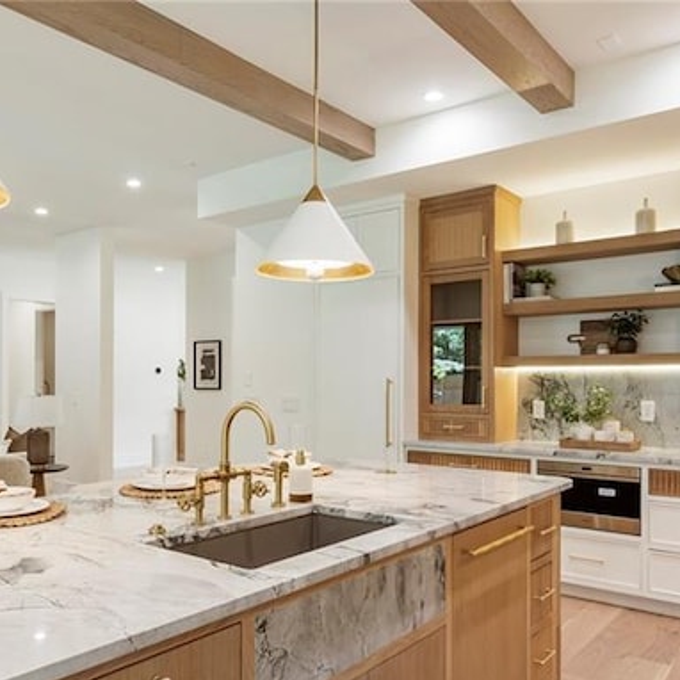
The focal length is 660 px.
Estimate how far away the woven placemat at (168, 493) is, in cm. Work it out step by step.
Opposite edges: (118, 491), (217, 492)
Real span ~ 33.5 cm
Span in the image = sqrt((217 - 118)**2 + (492 - 491)**2) = 99 px
Distance = focal length * real span / span in the image = 660 * 33.5 / 99 = 223.3 cm
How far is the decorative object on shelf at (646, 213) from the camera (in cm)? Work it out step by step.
Opposite edges: (645, 197), (645, 233)
Real span ~ 22.4 cm
Span in the image = 233 - 197 = 36 px
Distance = focal length * real span / span in the image = 660 * 22.4 / 36 = 410.7 cm
